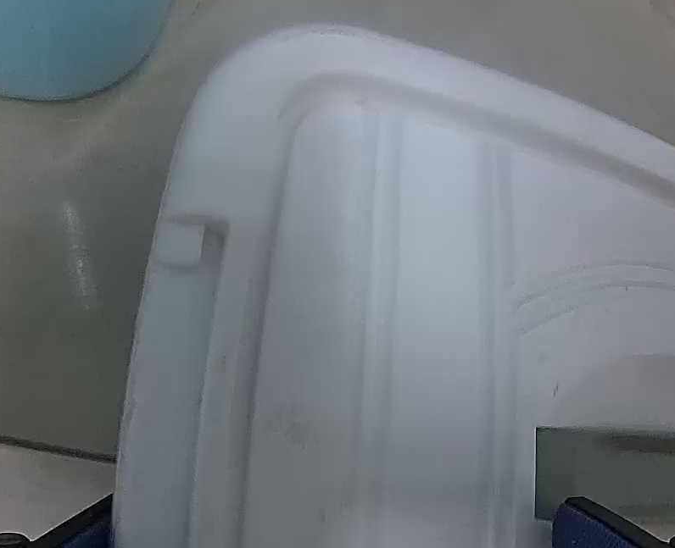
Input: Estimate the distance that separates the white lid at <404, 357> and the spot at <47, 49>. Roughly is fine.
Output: 11 cm.
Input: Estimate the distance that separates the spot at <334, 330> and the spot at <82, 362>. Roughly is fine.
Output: 6 cm.
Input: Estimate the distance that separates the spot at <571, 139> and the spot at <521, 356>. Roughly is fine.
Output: 7 cm.
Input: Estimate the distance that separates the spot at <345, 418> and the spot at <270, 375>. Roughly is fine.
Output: 2 cm.
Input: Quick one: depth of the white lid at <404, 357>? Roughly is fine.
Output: 14 cm.
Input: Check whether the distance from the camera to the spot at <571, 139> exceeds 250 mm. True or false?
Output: False.
